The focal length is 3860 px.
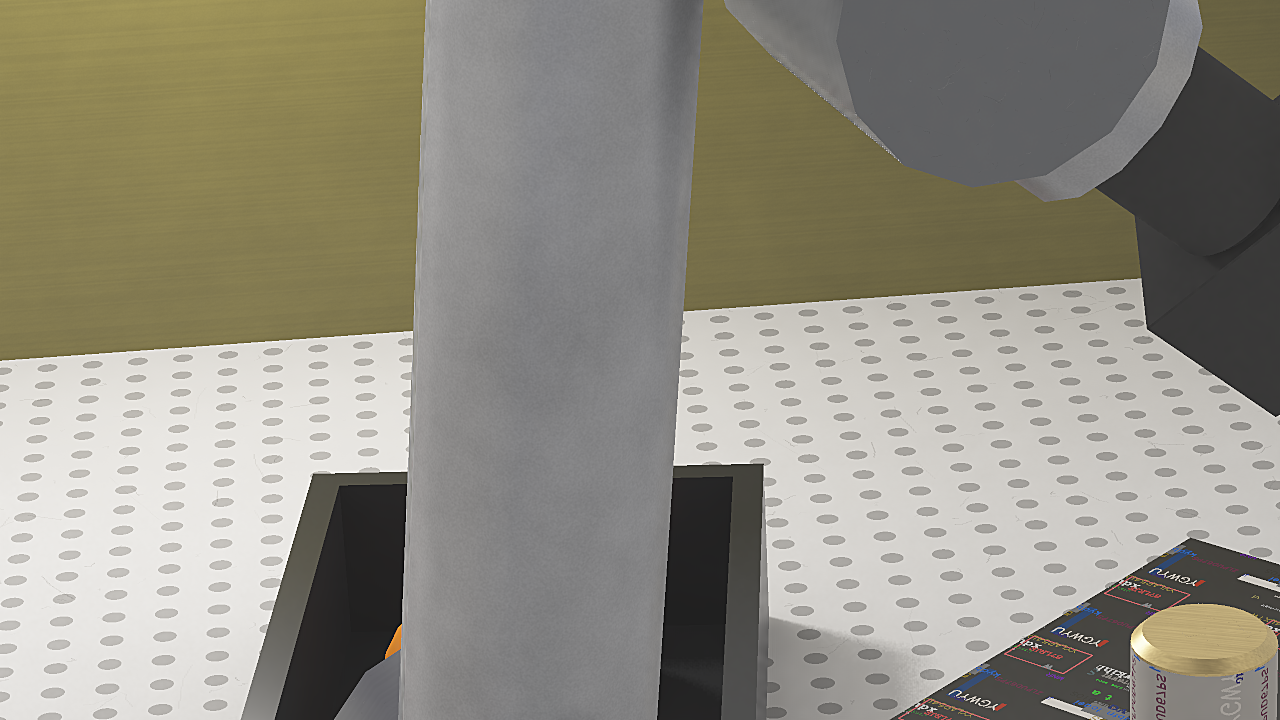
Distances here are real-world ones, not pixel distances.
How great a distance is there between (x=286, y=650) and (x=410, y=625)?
45.0 centimetres

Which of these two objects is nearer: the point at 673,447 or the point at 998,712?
the point at 673,447

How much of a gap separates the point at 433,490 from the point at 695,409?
2.853 feet

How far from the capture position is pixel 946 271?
2081mm

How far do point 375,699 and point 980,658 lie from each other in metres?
0.570

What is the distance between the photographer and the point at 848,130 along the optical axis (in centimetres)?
204.6

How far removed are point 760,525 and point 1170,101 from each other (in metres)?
0.574

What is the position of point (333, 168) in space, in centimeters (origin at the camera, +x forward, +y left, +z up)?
(203.0, 16.1, 10.1)

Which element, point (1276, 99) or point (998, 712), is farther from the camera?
point (998, 712)

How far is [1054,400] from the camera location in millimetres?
1943

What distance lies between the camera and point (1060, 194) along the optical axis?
1117 mm

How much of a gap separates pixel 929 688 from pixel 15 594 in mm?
433

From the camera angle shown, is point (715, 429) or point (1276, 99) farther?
point (715, 429)

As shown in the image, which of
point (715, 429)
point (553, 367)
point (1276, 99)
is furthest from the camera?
point (715, 429)

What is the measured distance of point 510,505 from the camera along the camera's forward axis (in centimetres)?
107.4

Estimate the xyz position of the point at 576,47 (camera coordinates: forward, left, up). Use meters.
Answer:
(1.027, 0.017, 0.083)

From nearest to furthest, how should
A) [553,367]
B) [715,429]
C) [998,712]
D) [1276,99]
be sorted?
[553,367] → [1276,99] → [998,712] → [715,429]

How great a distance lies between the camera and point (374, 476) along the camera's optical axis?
1708 mm

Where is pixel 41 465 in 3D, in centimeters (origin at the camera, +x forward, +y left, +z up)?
(192.3, 29.8, -5.3)

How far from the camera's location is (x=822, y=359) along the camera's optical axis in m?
2.006

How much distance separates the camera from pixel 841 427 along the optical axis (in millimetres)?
1923

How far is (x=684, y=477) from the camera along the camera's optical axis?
5.552 feet

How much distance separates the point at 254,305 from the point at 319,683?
467 mm
